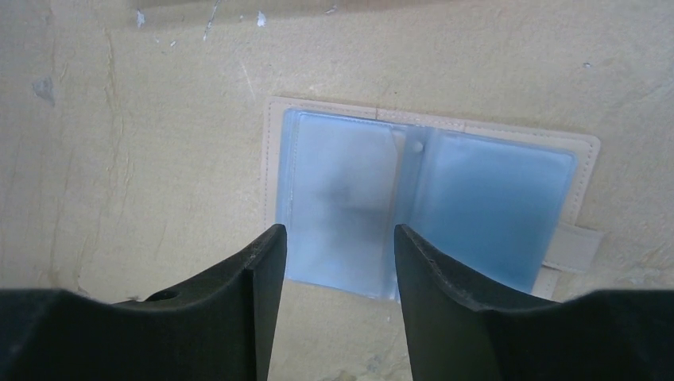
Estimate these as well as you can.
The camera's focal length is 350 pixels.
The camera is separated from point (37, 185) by 0.233 m.
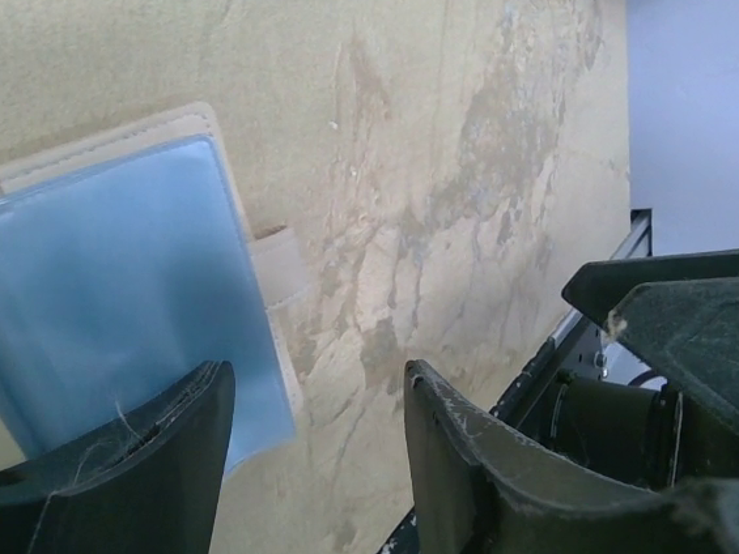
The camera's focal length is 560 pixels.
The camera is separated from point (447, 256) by 0.271 m.
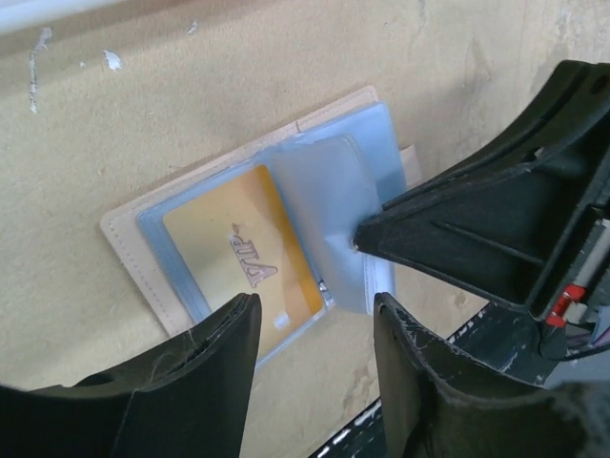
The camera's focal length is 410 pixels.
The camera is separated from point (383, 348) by 0.113 m.
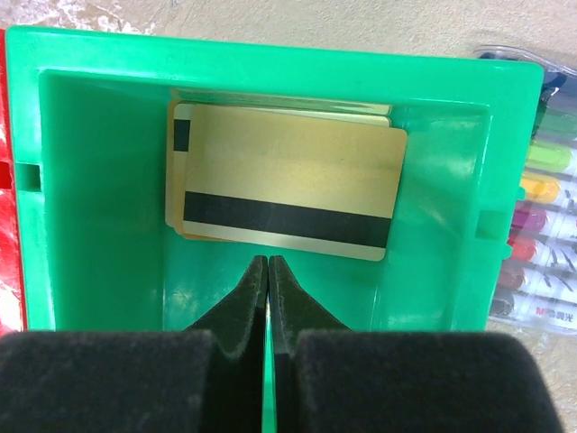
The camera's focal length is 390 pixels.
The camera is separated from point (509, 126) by 0.087 m.
